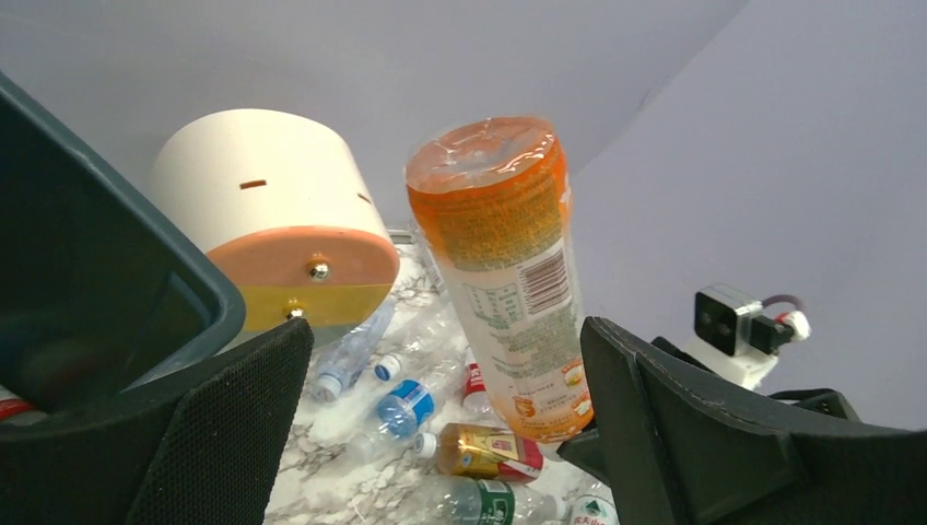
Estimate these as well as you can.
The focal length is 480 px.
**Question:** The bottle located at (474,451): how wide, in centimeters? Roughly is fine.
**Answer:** roughly 6 cm

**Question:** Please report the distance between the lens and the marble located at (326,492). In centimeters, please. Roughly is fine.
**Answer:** roughly 53 cm

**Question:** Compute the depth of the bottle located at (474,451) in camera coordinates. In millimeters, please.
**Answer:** roughly 608 mm

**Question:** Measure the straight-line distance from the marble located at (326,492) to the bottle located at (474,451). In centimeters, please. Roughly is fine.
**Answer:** roughly 19 cm

